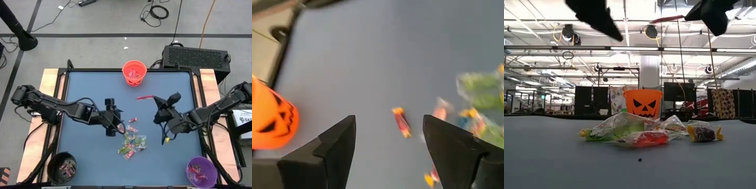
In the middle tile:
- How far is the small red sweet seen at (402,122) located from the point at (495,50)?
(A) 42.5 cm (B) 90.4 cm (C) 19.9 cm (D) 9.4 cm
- (C) 19.9 cm
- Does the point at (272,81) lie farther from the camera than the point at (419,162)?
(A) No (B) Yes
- (B) Yes
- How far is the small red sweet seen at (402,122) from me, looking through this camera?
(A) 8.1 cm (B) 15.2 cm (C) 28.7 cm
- (C) 28.7 cm
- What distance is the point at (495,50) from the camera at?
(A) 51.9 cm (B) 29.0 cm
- (B) 29.0 cm
